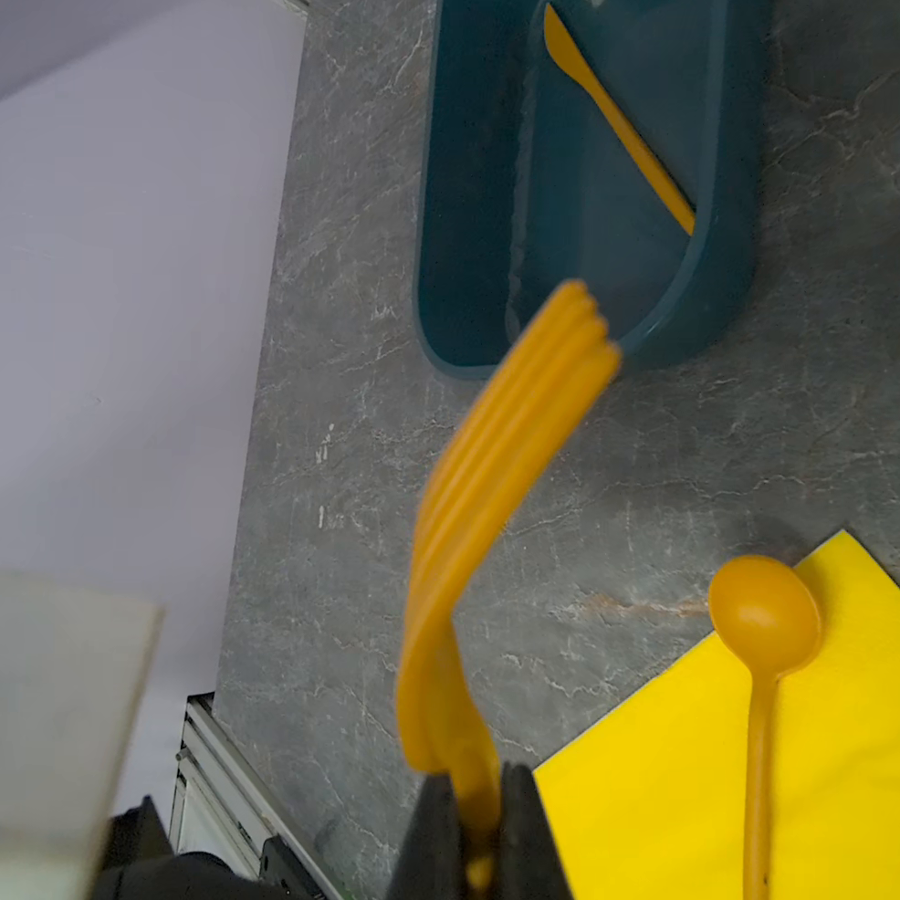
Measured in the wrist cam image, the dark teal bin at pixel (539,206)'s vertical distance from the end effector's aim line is 0.046 m up.
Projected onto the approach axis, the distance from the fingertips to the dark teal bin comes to 0.308 m.
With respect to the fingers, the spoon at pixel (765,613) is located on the right.
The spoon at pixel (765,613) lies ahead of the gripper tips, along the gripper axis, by 0.113 m.
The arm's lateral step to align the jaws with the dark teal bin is 0.042 m right.
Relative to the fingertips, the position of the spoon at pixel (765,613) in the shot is higher.
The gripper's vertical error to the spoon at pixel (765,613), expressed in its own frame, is 0.064 m down.
